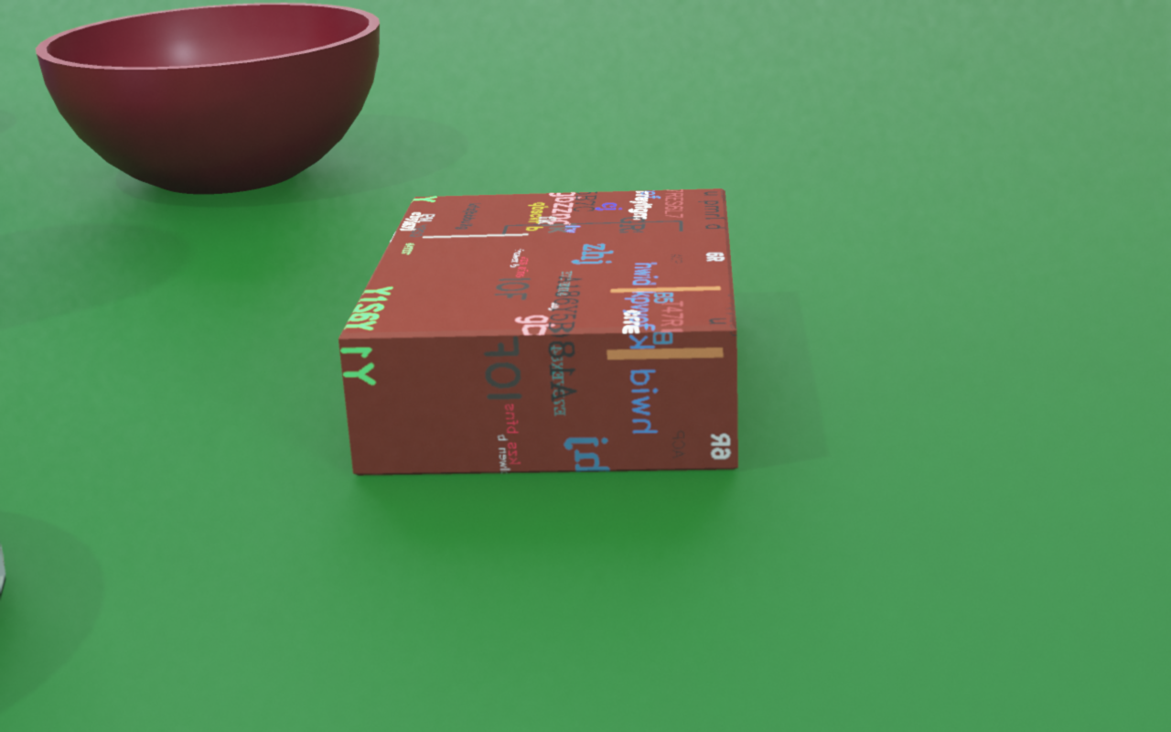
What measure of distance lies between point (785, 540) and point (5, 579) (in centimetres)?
12.7

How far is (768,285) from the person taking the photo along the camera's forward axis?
38.9 centimetres

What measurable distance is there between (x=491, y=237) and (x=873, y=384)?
0.084 m

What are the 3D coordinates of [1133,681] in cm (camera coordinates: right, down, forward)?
(7.7, 4.4, 23.0)

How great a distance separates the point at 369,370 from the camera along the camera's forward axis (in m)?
0.293

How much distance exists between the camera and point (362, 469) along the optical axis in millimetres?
301

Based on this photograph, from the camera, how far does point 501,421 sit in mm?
296

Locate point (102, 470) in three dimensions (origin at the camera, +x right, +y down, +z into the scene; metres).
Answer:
(-0.092, 0.020, 0.309)

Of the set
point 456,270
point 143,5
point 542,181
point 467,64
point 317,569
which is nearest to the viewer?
point 317,569

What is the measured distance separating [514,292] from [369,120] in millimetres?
271

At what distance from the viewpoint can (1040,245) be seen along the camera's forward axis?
1.335ft

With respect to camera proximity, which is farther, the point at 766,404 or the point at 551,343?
the point at 766,404

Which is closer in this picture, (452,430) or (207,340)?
(452,430)

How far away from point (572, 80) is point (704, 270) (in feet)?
1.000

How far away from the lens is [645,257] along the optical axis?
0.323 meters

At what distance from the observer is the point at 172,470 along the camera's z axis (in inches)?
12.13

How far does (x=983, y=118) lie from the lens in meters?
0.526
